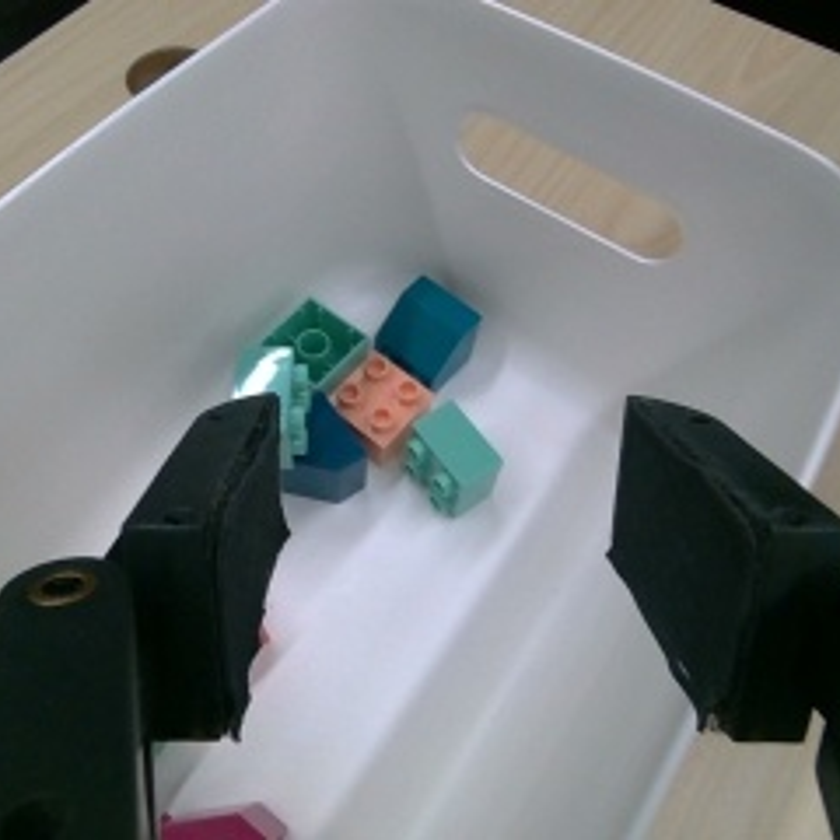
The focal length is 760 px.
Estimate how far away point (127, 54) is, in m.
0.431
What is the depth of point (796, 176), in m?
0.198
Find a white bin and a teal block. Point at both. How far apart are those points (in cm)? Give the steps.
White bin: at (467, 712), depth ≈ 26.4 cm
Teal block: at (453, 463), depth ≈ 27.3 cm
Gap in the image plane ≈ 8.6 cm
Depth gap = 27.3 − 26.4 = 0.9 cm
Distance = √(gap in the image plane² + depth gap²) = √(8.6² + 0.9²) = 8.6 cm
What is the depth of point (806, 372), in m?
0.194
